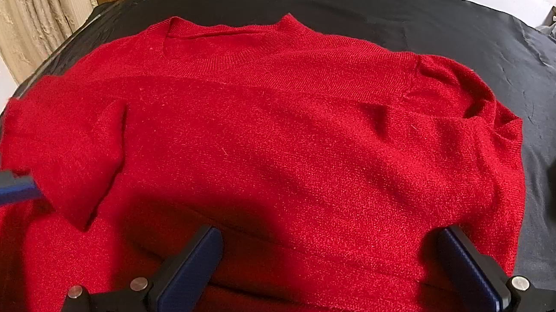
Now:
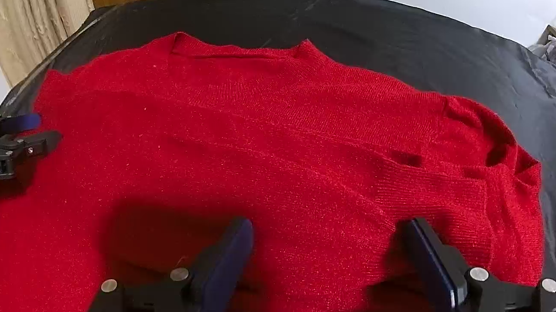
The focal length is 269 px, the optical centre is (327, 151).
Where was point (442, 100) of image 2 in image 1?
[416, 58]
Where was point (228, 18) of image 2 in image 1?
[221, 2]
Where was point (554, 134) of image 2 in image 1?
[545, 99]
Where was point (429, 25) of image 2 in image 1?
out of view
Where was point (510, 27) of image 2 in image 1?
[514, 8]
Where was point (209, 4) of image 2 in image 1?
out of view
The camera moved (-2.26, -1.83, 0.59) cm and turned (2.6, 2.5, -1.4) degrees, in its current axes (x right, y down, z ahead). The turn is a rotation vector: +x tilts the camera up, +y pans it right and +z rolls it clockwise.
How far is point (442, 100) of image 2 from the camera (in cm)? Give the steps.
In image 1: (416, 58)
Lens distortion: too large to triangulate
Depth ≈ 16.3 cm
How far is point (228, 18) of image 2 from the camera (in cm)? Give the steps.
In image 1: (221, 2)
Lens distortion: too large to triangulate
Depth ≈ 28.5 cm
